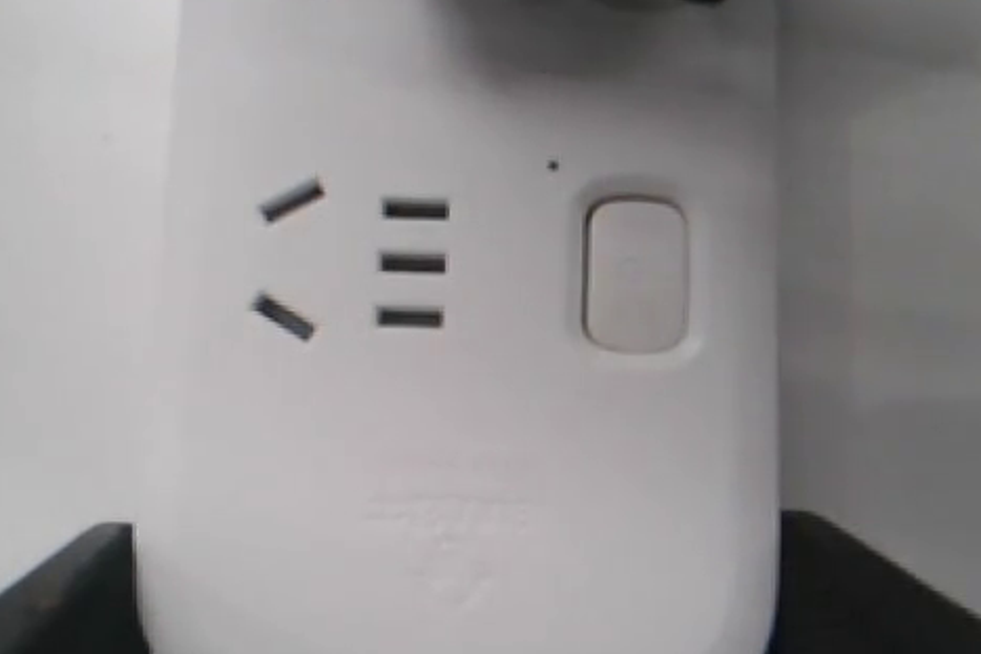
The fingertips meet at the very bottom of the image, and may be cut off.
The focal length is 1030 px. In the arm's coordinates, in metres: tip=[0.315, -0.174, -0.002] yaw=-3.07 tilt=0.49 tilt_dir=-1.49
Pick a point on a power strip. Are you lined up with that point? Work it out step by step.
Power strip: at (461, 459)
Spot straight below the gripper: (455, 635)
Offset right in the picture ≈ 0.000 m
Offset up in the picture ≈ 0.020 m
Picture right, in the arm's axes = (cos(yaw), sin(yaw)) = (cos(-3.07), sin(-3.07)) = (-0.997, -0.072)
Picture up, in the arm's axes = (-sin(yaw), cos(yaw)) = (0.072, -0.997)
Move = offset right · picture right + offset up · picture up = 0.000 · (-0.997, -0.072) + 0.020 · (0.072, -0.997) = (0.001, -0.020) m
New position = tip + move = (0.315, -0.174) + (0.001, -0.020) = (0.316, -0.194) m
Distance to move = √(0.001² + (-0.020)²) = 0.02002 m
Lined up (within 0.02 m)? 0.02002 ≥ 0.02, so no
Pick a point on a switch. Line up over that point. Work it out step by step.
Switch: at (635, 236)
Spot straight below the gripper: (455, 635)
Offset right in the picture ≈ 0.019 m
Offset up in the picture ≈ 0.044 m
Picture right, in the arm's axes = (cos(yaw), sin(yaw)) = (cos(-3.07), sin(-3.07)) = (-0.997, -0.072)
Picture up, in the arm's axes = (-sin(yaw), cos(yaw)) = (0.072, -0.997)
Move = offset right · picture right + offset up · picture up = 0.019 · (-0.997, -0.072) + 0.044 · (0.072, -0.997) = (-0.016, -0.045) m
New position = tip + move = (0.315, -0.174) + (-0.016, -0.045) = (0.299, -0.219) m
Distance to move = √((-0.016)² + (-0.045)²) = 0.048 m
Lined up to begin with (within 0.02 m)? 0.048 ≥ 0.02, so no
